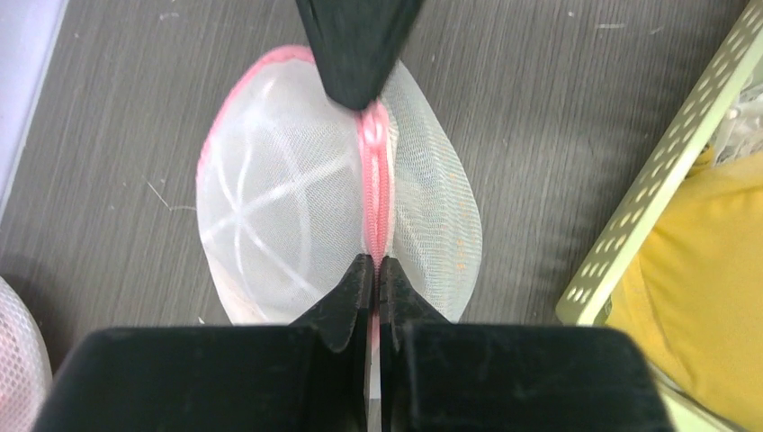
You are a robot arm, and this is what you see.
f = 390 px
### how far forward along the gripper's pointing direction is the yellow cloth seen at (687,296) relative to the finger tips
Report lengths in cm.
Depth-wise, along the approach, the yellow cloth seen at (687,296) lies in front of the fingers by 0.9 cm.

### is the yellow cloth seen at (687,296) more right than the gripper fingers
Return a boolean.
True

